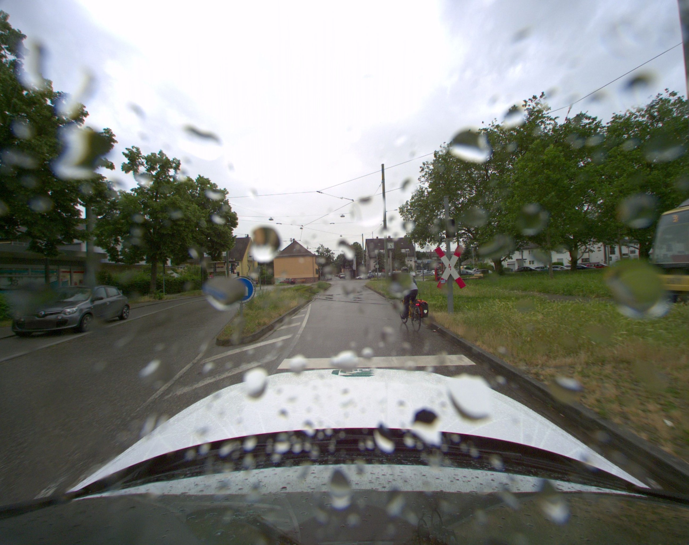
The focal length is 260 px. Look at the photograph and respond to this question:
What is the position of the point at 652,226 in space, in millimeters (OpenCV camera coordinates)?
(9233, -1343, 7858)

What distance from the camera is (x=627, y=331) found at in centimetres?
463

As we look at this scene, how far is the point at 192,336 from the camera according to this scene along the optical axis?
21.4 feet

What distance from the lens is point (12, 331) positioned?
8536 millimetres

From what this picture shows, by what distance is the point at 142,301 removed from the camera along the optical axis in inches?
755

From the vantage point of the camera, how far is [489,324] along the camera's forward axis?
553 cm

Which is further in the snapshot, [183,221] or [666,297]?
[183,221]

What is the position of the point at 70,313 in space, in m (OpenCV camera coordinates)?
(-9.05, 1.35, 8.36)

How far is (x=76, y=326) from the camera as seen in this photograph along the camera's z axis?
27.6ft

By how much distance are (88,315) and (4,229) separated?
721 centimetres

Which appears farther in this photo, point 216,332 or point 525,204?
point 525,204

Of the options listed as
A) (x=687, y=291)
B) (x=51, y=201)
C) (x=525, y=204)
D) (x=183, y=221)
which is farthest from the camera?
(x=183, y=221)

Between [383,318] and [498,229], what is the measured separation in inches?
864

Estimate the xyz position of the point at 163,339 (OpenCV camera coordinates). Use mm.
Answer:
(-4907, 1788, 6793)

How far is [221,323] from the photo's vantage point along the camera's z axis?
6360 mm

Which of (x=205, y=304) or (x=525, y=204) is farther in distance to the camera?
(x=525, y=204)

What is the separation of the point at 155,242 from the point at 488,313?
2285cm

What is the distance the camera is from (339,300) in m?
14.8

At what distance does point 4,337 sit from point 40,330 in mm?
996

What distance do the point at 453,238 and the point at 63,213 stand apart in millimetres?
36414

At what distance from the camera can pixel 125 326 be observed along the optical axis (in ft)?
31.1

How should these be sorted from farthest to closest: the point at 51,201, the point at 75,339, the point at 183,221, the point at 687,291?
the point at 183,221 > the point at 51,201 > the point at 75,339 > the point at 687,291

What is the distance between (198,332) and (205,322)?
278 millimetres
